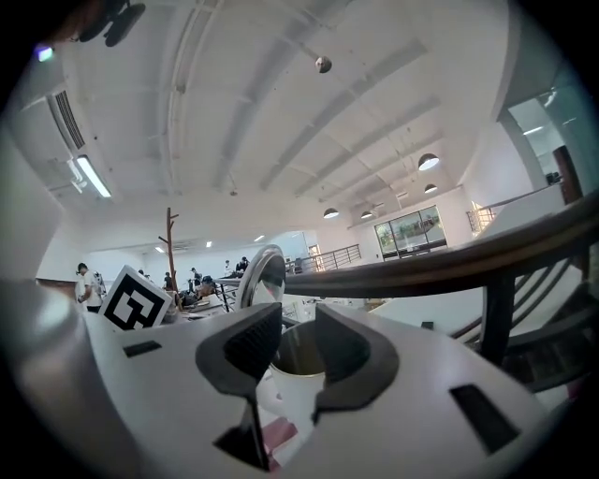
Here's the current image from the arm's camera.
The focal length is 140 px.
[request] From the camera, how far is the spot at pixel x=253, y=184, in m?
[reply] 4.40 m.
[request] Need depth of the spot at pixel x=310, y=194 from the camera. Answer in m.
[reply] 5.56 m.
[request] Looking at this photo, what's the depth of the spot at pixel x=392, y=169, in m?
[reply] 4.48 m.
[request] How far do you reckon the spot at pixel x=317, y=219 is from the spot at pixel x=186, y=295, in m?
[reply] 5.01 m.
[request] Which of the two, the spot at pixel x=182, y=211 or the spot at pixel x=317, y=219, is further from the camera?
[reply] The spot at pixel x=317, y=219.
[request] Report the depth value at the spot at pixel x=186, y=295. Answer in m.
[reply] 1.61 m.
